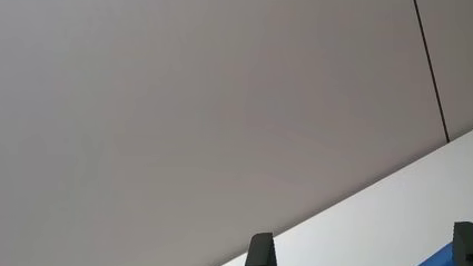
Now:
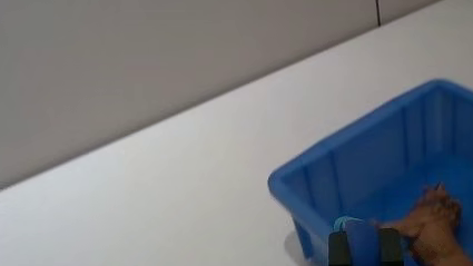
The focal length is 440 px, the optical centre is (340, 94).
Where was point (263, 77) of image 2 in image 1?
[334, 203]
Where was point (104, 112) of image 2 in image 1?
[188, 250]
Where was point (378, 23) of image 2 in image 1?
[447, 139]
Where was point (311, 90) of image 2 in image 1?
[379, 218]
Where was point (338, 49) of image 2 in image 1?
[407, 170]
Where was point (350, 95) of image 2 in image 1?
[418, 222]
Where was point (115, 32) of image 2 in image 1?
[198, 177]
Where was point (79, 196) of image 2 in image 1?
out of view
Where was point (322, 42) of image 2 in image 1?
[391, 164]
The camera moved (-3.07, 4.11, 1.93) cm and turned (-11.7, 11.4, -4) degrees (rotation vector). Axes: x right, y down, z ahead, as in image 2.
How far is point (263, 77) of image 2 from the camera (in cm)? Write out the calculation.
In image 1: (334, 203)
Lens distortion: small
Without the rotation = (334, 203) rotated by (11.7, -11.4, 4) degrees = (242, 109)
Shift in y = 109 − 77 = 32 px
Pixels from centre = 109 − 94 = 15 px
Depth = (focal length × move down − pixels from centre × move ahead) / shift = (440 × 4.11 − 15 × 1.93) / 32 = (1808.4 − 28.95) / 32 = 1779.45 / 32 = 55.6 cm
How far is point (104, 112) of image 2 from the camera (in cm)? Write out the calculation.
In image 1: (188, 250)
Lens distortion: small
Without the rotation = (188, 250) rotated by (11.7, -11.4, 4) degrees = (84, 150)
Shift in y = 150 − 112 = 38 px
Pixels from centre = 150 − 94 = 56 px
Depth = (focal length × move down − pixels from centre × move ahead) / shift = (440 × 4.11 − 56 × 1.93) / 38 = (1808.4 − 108.08) / 38 = 1700.32 / 38 = 44.7 cm
